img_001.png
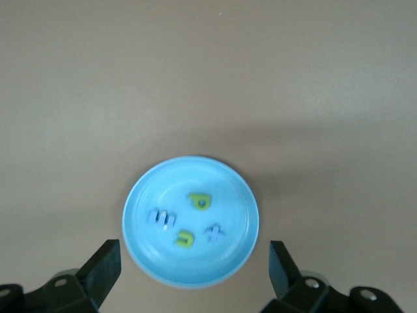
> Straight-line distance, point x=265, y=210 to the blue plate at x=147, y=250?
7.7 inches
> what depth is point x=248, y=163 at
15.4 inches
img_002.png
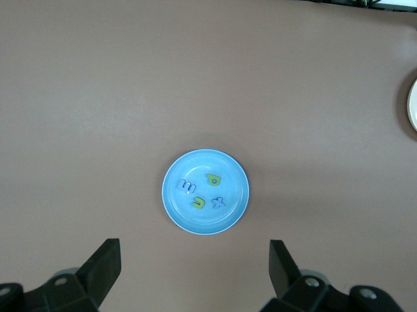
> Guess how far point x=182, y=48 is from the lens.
22.8 inches
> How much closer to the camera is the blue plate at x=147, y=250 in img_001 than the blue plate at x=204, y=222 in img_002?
8.3 inches
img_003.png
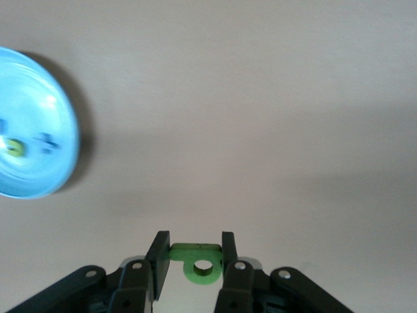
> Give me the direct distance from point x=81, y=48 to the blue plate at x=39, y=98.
3.5 inches
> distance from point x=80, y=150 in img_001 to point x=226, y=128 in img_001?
8.7 inches
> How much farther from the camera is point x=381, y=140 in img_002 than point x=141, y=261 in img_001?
9.5 inches
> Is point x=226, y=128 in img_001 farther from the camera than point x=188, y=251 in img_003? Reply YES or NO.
YES
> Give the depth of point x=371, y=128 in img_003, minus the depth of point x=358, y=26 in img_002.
-11.9 inches
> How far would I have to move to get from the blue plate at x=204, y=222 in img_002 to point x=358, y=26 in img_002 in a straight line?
23.3 inches
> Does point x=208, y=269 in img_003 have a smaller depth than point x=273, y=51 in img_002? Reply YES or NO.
YES
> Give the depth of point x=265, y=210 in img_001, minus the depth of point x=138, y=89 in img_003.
3.3 inches
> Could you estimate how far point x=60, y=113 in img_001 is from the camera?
14.5 inches
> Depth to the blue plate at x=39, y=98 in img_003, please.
13.1 inches
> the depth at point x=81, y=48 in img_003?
12.3 inches
